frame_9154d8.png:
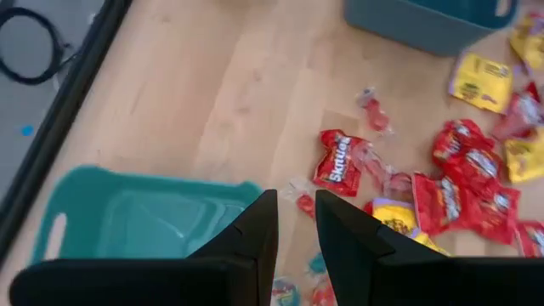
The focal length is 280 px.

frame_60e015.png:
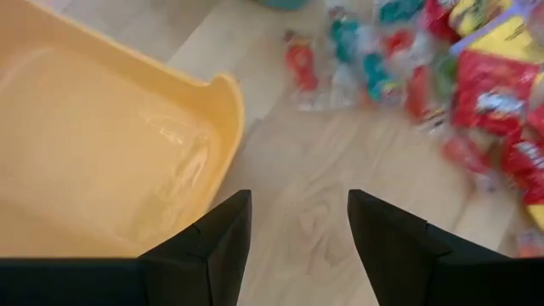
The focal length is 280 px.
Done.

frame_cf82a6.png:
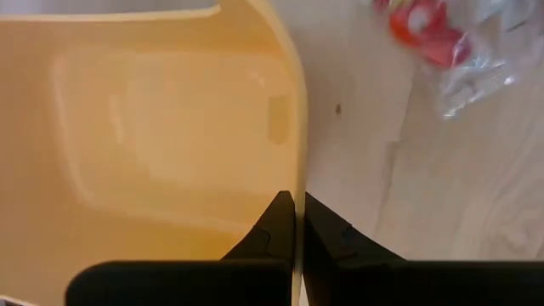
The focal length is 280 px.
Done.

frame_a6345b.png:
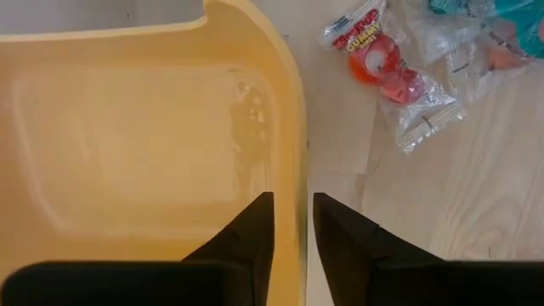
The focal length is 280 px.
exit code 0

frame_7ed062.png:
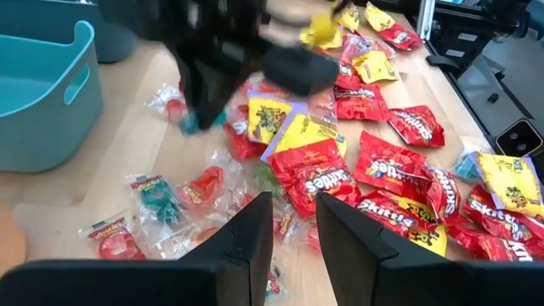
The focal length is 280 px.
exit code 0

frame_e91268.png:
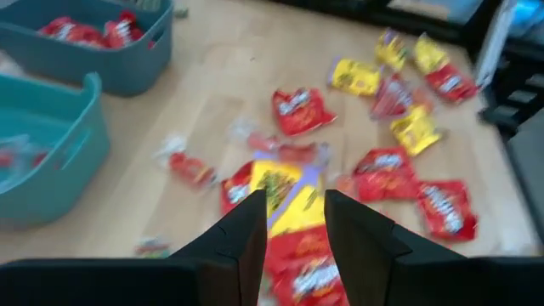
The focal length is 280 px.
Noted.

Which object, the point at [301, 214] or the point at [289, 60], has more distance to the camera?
point at [289, 60]
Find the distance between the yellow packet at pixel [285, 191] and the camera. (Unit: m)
0.287
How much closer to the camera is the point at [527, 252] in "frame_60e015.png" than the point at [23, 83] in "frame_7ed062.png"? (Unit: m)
0.054
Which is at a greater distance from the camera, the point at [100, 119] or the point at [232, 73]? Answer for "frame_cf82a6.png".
point at [100, 119]
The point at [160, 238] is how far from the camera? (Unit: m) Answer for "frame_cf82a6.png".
0.185
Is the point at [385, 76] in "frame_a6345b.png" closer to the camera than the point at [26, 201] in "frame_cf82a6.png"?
yes
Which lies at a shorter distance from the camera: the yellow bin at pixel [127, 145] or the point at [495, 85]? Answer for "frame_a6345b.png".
point at [495, 85]
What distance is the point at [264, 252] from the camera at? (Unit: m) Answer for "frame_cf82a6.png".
0.060
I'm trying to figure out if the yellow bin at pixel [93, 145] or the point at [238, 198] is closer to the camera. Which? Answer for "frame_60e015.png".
point at [238, 198]
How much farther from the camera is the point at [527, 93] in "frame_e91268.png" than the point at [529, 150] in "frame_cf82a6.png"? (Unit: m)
0.440
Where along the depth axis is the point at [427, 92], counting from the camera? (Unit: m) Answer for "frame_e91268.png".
0.441
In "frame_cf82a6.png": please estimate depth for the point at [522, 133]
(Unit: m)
0.146
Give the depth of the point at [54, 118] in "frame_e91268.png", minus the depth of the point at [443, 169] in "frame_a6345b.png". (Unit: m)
0.146
